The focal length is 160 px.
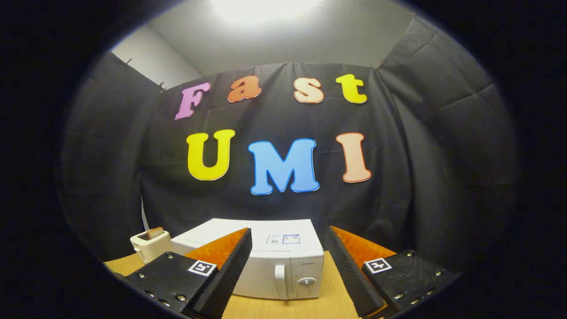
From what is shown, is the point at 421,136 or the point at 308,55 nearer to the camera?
the point at 421,136

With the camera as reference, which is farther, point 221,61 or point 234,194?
point 221,61

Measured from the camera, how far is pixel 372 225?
0.637 meters

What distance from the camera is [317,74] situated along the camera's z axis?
2.919 ft

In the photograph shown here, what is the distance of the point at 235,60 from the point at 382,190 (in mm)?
2728

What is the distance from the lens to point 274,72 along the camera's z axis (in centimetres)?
90.3

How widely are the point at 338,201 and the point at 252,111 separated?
72.5cm

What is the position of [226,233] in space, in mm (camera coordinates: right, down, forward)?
(-167, 242, 382)

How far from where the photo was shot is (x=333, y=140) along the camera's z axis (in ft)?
2.520

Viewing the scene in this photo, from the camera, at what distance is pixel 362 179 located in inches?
27.77

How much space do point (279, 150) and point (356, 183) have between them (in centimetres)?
43.3

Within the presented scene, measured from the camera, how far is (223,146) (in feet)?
2.676

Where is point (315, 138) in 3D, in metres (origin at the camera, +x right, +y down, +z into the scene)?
(0.161, -0.122, 0.778)

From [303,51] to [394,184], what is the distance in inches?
90.06

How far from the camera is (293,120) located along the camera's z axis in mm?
811

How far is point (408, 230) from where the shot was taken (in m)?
0.495

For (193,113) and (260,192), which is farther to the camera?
(193,113)
